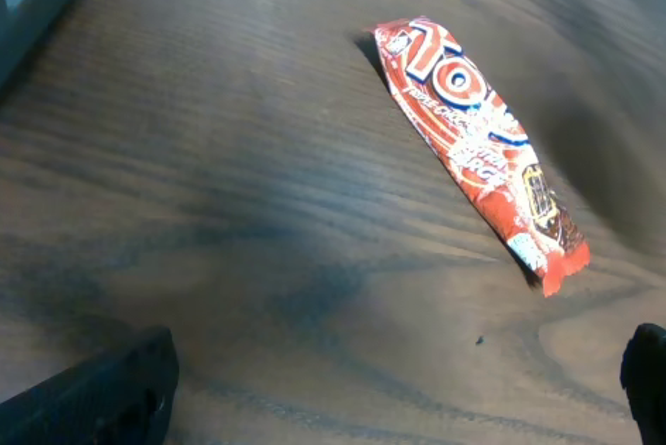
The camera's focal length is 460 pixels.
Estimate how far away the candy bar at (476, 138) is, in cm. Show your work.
True span ~ 16.2 cm
Opposite edges: (390, 22), (576, 271)
Apparent span = sqrt((576 - 390)**2 + (271 - 22)**2) = 311 px
Depth = focal length * true span / apparent span = 460 * 16.2 / 311 = 24.0 cm
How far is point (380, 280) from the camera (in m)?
0.206
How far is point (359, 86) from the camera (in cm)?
24.4
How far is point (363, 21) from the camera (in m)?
0.264
